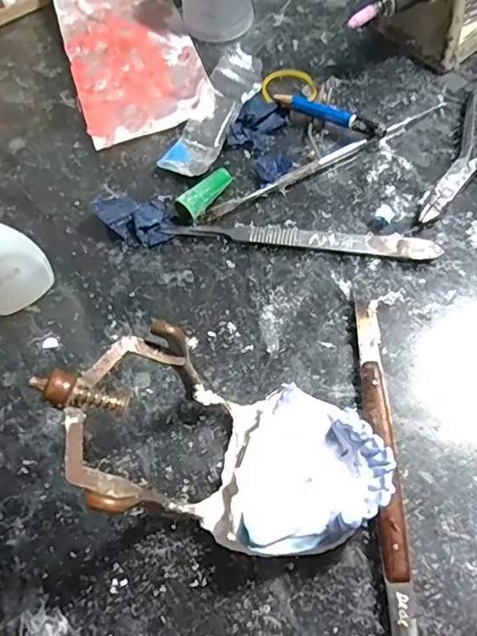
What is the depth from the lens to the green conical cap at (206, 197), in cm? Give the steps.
Opposite edges: (179, 214), (231, 175)
Actual span parallel to the image plane ≈ 3.3 cm
Span in the image = √((231 − 179)² + (214 − 175)²) = 65 px
Focal length ≈ 530 px
Distance = focal length × actual span ÷ span in the image = 530 × 3.3 ÷ 65 = 26.9 cm
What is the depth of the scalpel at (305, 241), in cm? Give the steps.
Opposite edges: (169, 227), (441, 254)
Actual span parallel to the image plane ≈ 13.6 cm
Span in the image = √((441 − 169)² + (254 − 227)²) = 273 px
Distance = focal length × actual span ÷ span in the image = 530 × 13.6 ÷ 273 = 26.4 cm
